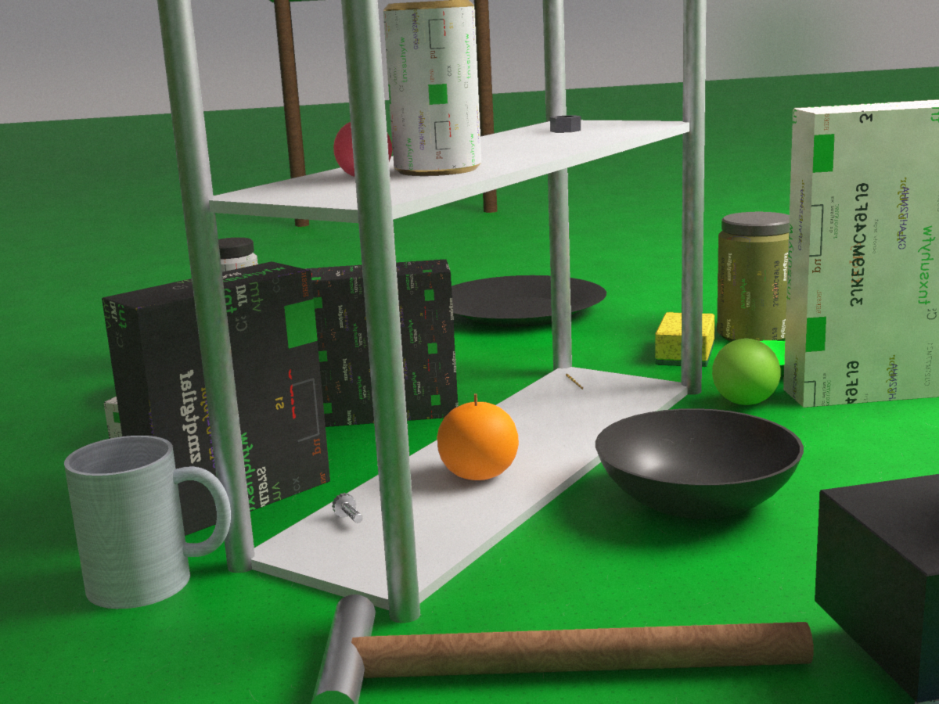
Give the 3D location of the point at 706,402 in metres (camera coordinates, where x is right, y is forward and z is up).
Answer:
(0.242, 1.144, -0.051)

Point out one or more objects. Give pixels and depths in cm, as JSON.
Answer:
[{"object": "can", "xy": [433, 87], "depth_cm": 79.9}, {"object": "ball", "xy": [746, 371], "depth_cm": 109.4}]

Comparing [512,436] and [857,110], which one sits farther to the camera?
[857,110]

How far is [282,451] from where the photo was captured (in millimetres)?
955

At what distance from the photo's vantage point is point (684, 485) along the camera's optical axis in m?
0.84

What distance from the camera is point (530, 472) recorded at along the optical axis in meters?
0.97

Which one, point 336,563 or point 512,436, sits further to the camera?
point 512,436

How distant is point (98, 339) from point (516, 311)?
21.90 inches

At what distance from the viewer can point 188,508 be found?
2.960ft

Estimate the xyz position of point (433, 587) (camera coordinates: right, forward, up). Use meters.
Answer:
(-0.026, 0.796, -0.167)

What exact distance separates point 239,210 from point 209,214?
28 mm

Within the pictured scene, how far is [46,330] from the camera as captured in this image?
60.99 inches

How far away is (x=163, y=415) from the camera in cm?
87.1

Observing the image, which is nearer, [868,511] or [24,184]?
[868,511]

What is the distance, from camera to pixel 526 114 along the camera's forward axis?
4295mm

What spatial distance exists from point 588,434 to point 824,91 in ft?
13.03

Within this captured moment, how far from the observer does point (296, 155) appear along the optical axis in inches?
85.93

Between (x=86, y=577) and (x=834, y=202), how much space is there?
733 mm
